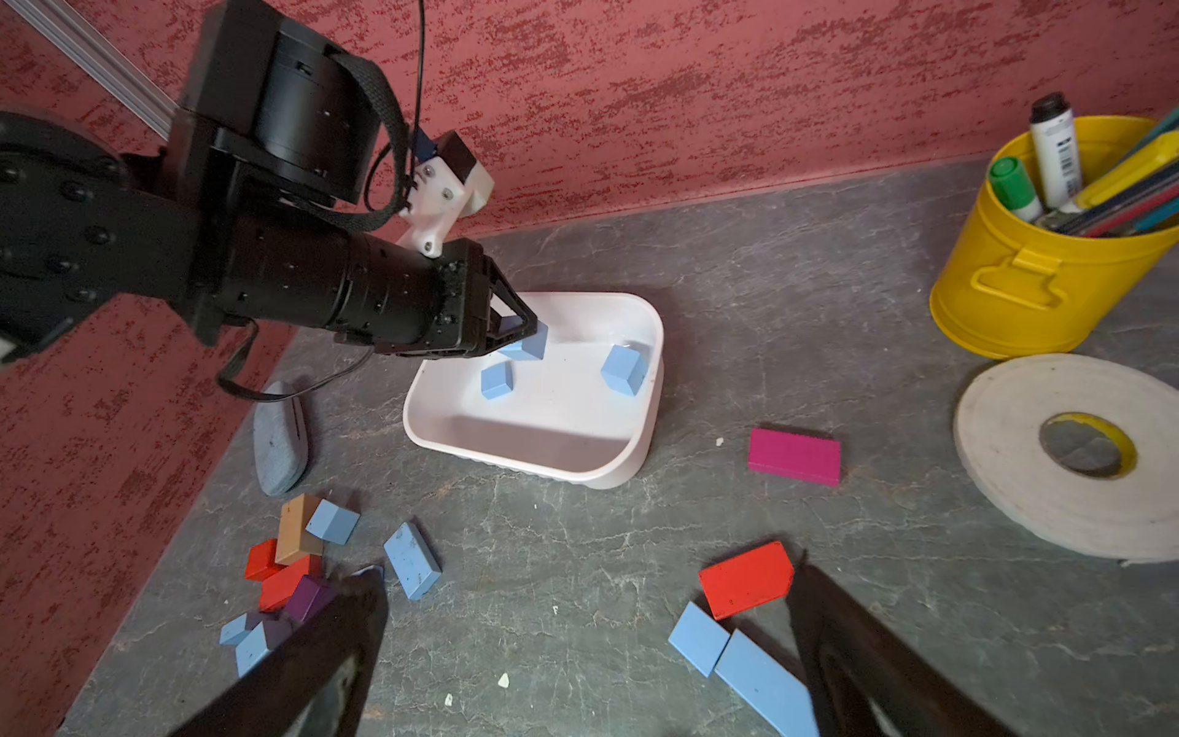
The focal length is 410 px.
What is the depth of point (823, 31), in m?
0.354
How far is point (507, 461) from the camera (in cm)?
33.2
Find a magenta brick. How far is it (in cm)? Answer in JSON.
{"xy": [783, 454], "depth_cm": 31.0}
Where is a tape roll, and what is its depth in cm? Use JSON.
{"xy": [1050, 392], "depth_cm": 27.4}
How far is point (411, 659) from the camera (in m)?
0.345
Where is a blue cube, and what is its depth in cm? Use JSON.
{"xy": [415, 566], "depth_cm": 37.1}
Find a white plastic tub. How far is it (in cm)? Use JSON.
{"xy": [567, 431], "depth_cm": 39.9}
